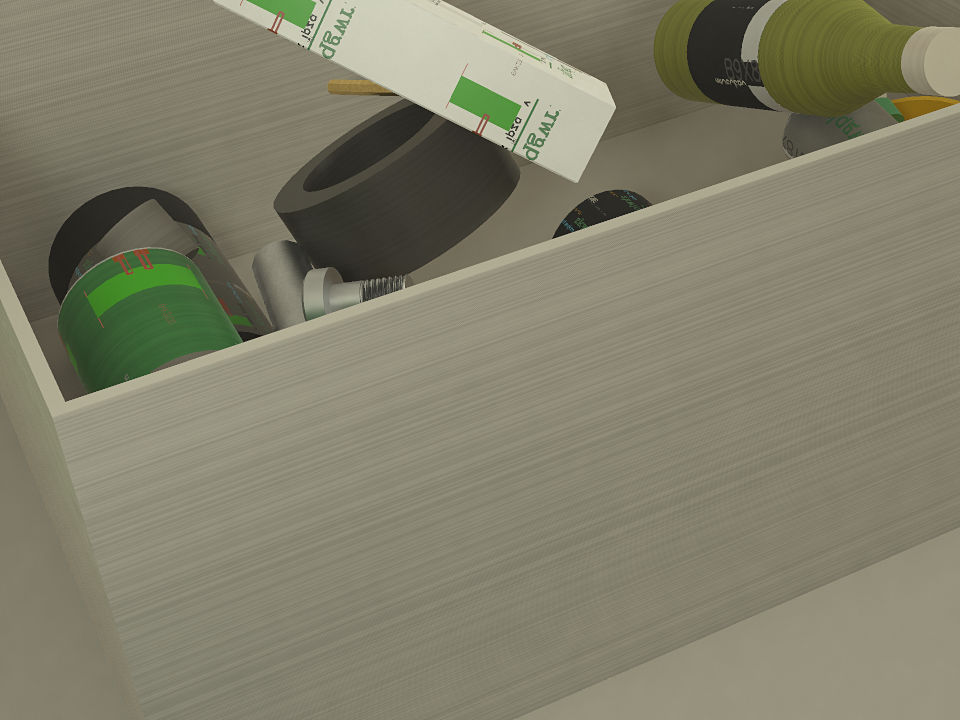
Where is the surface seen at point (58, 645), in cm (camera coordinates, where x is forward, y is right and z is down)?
(72.8, -18.8, 12.7)

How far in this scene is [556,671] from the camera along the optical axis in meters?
0.669

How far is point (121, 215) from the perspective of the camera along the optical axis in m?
0.846

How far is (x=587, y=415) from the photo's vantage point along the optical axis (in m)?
0.600

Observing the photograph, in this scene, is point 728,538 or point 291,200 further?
point 291,200

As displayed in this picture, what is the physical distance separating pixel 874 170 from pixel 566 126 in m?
0.131

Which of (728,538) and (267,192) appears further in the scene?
(267,192)

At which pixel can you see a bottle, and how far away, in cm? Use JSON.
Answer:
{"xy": [800, 55], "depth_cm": 78.2}

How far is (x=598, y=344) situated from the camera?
584mm

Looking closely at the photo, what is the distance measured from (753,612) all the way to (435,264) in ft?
1.059

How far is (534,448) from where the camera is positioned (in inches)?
23.49

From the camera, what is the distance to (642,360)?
0.597 metres

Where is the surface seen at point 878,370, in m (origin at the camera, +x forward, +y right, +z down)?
(0.659, 0.161, 0.004)

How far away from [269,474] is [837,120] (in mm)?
424

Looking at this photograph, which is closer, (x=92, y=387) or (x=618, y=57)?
(x=92, y=387)

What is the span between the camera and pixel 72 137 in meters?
0.883

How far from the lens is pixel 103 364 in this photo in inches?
25.69

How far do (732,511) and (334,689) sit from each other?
0.176 meters
